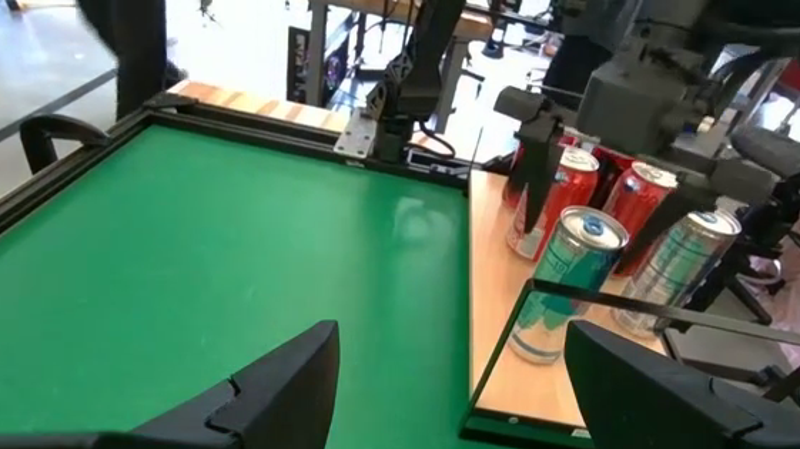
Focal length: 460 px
**Question:** How far the fingers are from the silver can @ column 686, row 255, in cm? Number only.
**Answer:** 36.9

